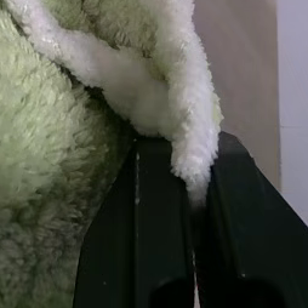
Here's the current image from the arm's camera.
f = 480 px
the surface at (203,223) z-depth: 7 centimetres
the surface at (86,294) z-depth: 6 centimetres
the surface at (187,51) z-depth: 8 centimetres
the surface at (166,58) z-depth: 8 centimetres
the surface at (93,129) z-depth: 9 centimetres
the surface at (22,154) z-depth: 8 centimetres
